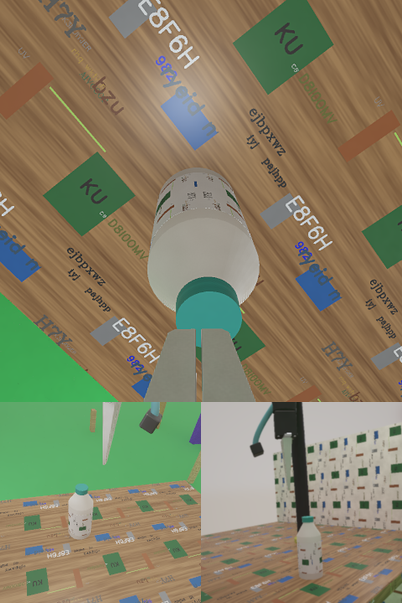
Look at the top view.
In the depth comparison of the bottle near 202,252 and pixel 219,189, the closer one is the bottle near 202,252.
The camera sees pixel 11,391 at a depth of 115 centimetres.
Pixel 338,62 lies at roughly 30 centimetres from the camera.
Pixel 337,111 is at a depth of 31 centimetres.
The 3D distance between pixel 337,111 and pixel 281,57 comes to 6 centimetres.
